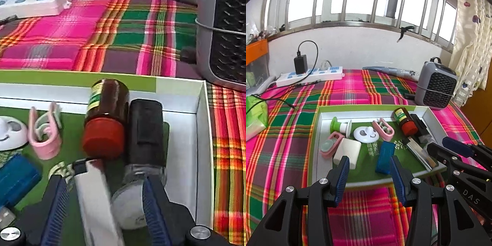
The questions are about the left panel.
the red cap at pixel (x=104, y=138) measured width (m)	0.027
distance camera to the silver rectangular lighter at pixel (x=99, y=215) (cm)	15.0
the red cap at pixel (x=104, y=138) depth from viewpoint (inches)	6.7
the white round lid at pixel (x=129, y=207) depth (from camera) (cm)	14.0
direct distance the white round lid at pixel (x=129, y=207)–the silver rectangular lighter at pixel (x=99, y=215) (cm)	2.2
